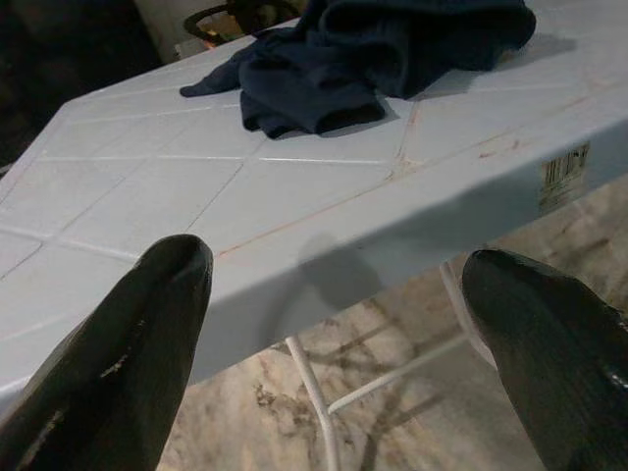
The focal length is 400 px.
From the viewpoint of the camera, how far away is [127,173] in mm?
325

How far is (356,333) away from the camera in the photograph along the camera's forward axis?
103.2 centimetres

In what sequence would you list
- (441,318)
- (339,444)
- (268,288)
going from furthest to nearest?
1. (441,318)
2. (339,444)
3. (268,288)

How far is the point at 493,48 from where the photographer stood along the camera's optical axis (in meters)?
0.297

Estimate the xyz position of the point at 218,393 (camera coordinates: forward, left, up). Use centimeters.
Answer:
(98.9, 24.6, -39.5)

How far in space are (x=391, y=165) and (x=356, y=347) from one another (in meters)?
0.836

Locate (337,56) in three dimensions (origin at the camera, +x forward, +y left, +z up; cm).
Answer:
(30.8, -1.5, 13.7)

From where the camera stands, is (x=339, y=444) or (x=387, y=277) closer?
(x=387, y=277)

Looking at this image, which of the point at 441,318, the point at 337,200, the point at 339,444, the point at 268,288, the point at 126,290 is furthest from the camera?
the point at 441,318

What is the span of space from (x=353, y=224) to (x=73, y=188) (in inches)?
10.25

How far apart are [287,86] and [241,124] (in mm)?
58

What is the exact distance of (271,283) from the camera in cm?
17.6

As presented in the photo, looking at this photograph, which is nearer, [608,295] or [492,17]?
[492,17]

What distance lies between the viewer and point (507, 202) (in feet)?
0.653

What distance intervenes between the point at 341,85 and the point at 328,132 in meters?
0.043

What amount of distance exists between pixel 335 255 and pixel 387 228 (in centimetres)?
2.8

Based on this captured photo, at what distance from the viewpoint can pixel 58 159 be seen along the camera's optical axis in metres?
0.420

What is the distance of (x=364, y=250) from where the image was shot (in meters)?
0.184

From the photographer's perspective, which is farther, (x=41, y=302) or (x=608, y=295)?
(x=608, y=295)

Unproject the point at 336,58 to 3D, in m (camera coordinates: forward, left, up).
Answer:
(0.309, -0.014, 0.136)

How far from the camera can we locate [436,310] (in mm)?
1026

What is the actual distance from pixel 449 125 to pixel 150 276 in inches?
8.76

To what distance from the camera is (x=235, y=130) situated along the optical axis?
1.107 ft
